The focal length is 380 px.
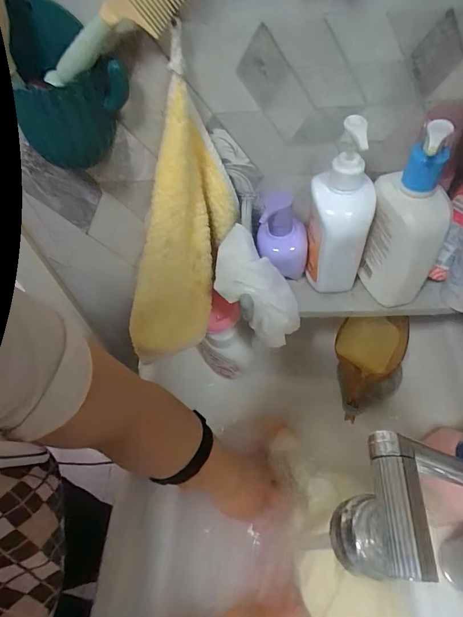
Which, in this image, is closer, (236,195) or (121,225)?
(236,195)

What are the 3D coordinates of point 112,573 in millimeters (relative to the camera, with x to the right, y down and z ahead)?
(-139, 309, 442)

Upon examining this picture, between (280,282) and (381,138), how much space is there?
174 millimetres

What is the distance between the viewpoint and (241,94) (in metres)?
0.36

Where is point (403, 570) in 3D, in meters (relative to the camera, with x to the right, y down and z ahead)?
(0.092, 0.140, 0.204)

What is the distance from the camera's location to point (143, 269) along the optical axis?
421 mm

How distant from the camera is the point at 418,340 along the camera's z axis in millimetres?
538

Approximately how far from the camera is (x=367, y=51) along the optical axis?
1.065 ft

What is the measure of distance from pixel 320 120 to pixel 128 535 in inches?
20.32

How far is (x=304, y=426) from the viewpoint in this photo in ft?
1.86

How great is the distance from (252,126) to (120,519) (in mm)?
478

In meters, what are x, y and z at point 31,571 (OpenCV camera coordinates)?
(-0.148, 0.194, 0.281)

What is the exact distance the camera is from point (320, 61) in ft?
1.10

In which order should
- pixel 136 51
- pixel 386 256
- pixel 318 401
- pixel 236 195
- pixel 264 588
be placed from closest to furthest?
pixel 136 51 < pixel 386 256 < pixel 236 195 < pixel 264 588 < pixel 318 401

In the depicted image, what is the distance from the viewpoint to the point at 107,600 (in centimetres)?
42.5

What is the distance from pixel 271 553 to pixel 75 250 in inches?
19.39

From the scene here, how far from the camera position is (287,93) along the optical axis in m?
0.36

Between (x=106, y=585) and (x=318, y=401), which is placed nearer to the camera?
(x=106, y=585)

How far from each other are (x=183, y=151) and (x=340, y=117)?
15.5cm

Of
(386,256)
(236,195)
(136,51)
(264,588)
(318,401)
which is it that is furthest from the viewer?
(318,401)

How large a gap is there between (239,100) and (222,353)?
30.5 centimetres

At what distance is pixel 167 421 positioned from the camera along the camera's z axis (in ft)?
1.31

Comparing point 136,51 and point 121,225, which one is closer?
point 136,51
